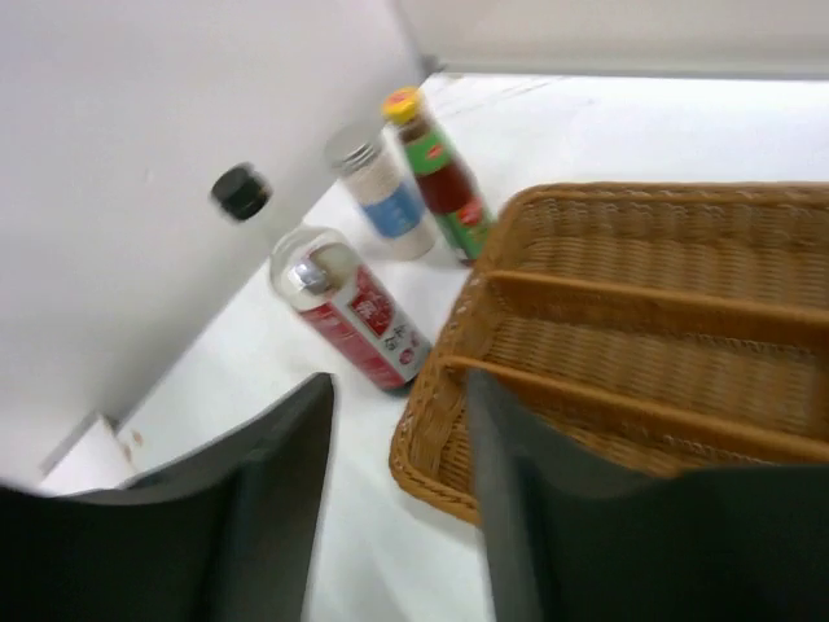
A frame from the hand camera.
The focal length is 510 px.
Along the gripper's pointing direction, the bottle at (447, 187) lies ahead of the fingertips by 28.9 centimeters.
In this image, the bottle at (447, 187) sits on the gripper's right.
